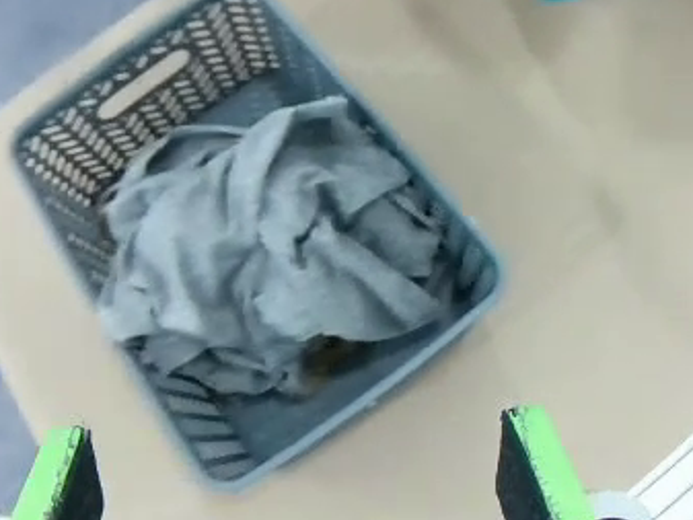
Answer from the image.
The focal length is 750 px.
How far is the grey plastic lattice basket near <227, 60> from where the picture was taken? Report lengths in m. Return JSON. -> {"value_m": 0.597}
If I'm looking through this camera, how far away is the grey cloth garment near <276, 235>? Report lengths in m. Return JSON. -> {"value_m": 0.408}
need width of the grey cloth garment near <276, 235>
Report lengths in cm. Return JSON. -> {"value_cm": 21.0}
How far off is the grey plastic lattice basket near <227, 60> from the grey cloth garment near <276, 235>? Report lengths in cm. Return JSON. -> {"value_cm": 23.1}
